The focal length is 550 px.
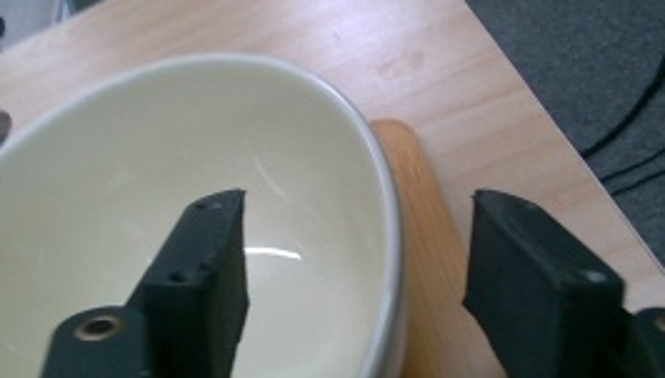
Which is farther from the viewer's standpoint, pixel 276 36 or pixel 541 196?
pixel 276 36

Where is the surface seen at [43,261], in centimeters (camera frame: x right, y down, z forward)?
(-9.0, 2.2, 16.4)

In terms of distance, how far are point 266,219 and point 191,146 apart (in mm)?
32

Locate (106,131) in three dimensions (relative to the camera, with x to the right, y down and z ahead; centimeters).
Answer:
(-6.9, -1.7, 16.3)

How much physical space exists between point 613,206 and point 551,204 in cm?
1.6

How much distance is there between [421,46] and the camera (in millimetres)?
215

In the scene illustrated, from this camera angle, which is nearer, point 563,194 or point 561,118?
point 563,194

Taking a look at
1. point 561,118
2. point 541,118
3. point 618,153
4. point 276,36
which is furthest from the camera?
point 561,118

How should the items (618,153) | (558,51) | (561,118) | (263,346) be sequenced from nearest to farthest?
(263,346) → (618,153) → (561,118) → (558,51)

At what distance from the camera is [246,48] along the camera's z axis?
0.251 m

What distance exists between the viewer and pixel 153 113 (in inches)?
6.36

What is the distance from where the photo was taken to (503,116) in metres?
0.183

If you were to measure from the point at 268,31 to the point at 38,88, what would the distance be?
0.452ft

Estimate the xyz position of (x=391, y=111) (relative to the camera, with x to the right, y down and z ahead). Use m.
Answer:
(0.021, -0.028, 0.200)

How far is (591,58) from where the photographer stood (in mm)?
1042

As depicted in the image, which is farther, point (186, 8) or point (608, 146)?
point (608, 146)

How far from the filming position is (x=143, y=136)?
0.541 ft

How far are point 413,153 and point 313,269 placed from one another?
0.051m

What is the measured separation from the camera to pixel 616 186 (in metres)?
0.885

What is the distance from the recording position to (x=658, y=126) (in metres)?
0.918

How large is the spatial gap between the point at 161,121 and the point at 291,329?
0.240 feet

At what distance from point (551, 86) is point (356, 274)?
0.994 metres

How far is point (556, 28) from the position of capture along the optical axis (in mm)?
1112
